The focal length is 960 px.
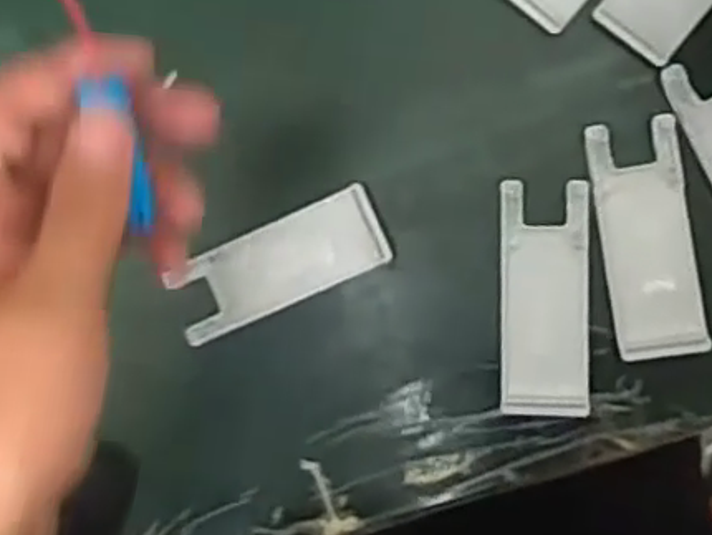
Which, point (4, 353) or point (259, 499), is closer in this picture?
point (4, 353)

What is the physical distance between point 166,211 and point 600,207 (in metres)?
0.216

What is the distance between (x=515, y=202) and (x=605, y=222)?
4.1cm

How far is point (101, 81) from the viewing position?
0.273 meters

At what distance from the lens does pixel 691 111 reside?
42.4 cm

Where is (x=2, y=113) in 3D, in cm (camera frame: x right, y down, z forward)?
(-10.1, -4.4, 27.3)

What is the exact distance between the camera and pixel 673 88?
0.422 meters

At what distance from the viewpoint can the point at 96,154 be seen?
271 millimetres

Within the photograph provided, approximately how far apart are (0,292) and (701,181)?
12.01 inches

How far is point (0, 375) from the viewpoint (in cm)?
25.8

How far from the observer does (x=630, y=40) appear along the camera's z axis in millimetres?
421

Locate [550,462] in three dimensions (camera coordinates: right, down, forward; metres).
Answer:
(0.090, 0.090, 0.451)

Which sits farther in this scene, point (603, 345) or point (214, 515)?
point (214, 515)

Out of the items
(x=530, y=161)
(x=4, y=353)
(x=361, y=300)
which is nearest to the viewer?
(x=4, y=353)

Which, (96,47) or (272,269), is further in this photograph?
(272,269)

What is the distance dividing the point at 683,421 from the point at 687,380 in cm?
1.9

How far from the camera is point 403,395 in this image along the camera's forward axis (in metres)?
0.467

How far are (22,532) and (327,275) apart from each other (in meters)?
0.200

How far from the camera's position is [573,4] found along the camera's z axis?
16.80 inches

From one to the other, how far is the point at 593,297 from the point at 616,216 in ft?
0.126

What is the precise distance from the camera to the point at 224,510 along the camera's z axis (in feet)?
1.583

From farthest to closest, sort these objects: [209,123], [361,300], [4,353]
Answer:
[361,300]
[209,123]
[4,353]

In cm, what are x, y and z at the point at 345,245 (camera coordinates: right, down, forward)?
(-0.5, -1.0, 44.9)
